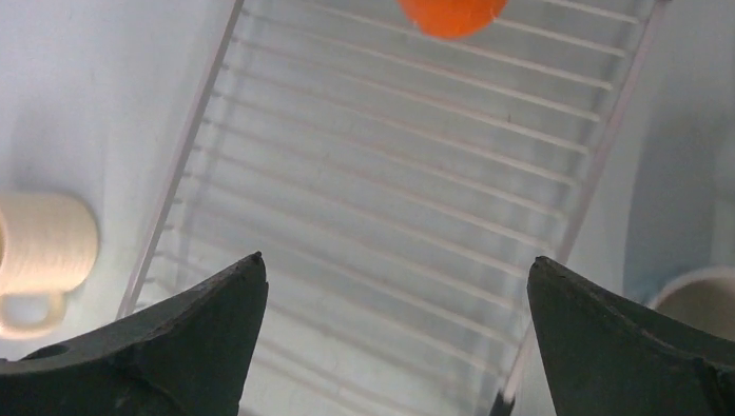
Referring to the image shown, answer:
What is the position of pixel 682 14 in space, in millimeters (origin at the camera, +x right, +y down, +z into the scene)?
(238, -147, 325)

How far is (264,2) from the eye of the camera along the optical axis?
0.433m

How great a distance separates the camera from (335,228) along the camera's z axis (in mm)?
399

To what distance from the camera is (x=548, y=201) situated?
0.347 metres

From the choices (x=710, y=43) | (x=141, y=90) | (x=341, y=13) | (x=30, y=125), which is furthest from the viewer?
(x=30, y=125)

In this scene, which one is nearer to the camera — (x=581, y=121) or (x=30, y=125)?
(x=581, y=121)

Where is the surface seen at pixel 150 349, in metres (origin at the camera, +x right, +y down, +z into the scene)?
(-0.038, 0.025, 0.083)

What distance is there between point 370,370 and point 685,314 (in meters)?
0.246

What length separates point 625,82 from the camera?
27.5 centimetres

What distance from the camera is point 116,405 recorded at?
0.073 metres

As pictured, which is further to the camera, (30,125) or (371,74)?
(30,125)

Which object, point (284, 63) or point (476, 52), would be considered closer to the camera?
point (476, 52)

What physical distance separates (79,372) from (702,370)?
8.8cm

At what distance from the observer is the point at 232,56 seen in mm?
440

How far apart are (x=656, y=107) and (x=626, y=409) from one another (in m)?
0.320

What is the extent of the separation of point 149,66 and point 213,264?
21.0cm

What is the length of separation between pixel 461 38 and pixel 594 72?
109 mm

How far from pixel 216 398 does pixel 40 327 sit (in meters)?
0.433

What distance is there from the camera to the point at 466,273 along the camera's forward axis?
1.193ft

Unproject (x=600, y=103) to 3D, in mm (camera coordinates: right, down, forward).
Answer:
(180, -81, 338)

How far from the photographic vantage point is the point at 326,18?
1.353 feet

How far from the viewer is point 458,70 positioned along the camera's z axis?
0.374 meters

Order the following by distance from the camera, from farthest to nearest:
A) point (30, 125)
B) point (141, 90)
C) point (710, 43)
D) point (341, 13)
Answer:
point (30, 125)
point (141, 90)
point (341, 13)
point (710, 43)
